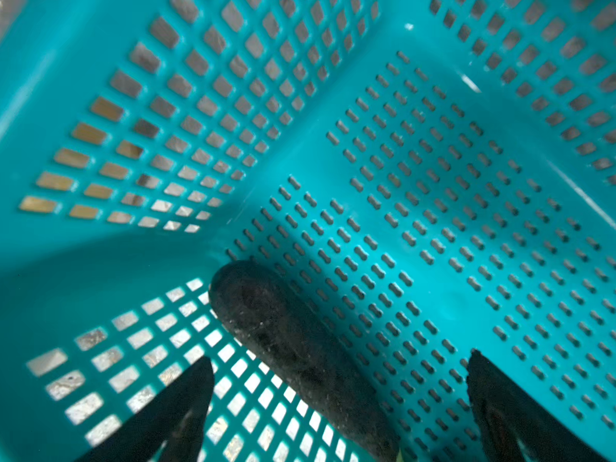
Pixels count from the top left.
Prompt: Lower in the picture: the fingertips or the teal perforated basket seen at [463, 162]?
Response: the fingertips

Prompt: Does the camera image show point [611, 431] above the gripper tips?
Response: no

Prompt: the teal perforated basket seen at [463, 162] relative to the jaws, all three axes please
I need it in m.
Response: 0.076 m to the right, 0.048 m up and 0.094 m forward

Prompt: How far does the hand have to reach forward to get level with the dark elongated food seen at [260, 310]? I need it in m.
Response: 0.041 m

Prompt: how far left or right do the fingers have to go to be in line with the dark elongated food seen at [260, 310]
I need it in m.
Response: 0.041 m to the left

